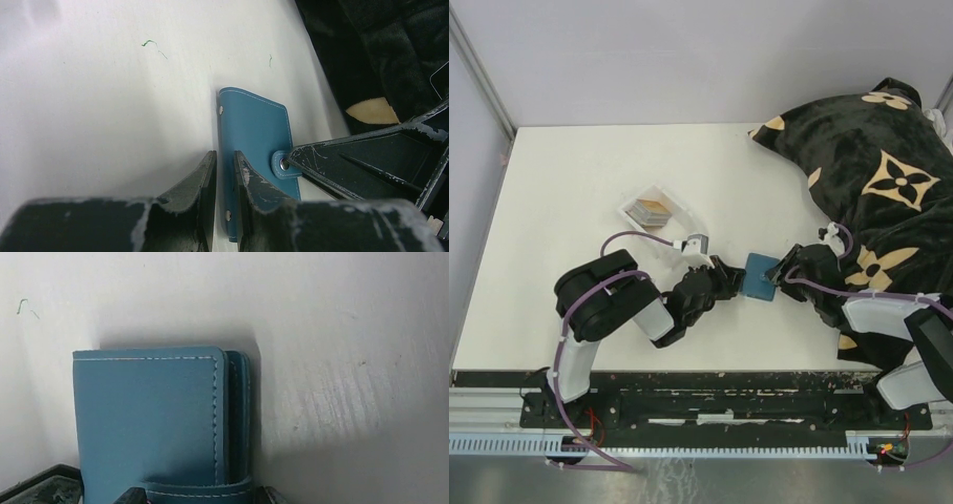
Operator: How far to the left or right of where the gripper is pointing is the teal card holder at (157, 432) in centimeters? Answer in a sentence.
Robot: It's 1.5 centimetres left.
Operator: How far is it, along the gripper's heading, from the fingertips to the teal card holder at (157, 432) in centimeters? Tell me briefly.
Robot: Something like 2.0 centimetres.
